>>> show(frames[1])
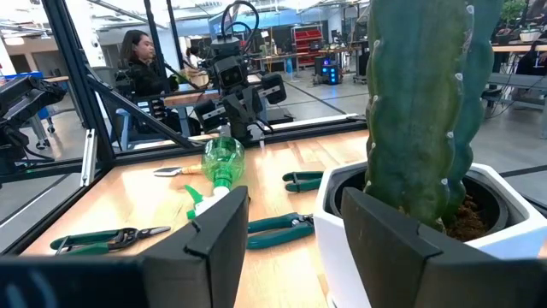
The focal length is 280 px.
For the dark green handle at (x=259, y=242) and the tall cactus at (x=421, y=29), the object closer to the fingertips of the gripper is the tall cactus.
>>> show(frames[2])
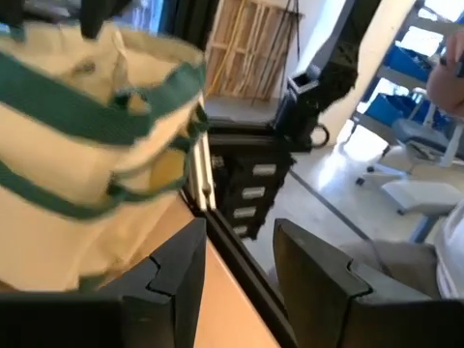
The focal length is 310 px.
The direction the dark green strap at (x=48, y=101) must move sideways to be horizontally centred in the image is right.
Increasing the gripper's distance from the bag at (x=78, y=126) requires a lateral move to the right.
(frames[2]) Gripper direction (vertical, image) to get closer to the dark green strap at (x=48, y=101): up.
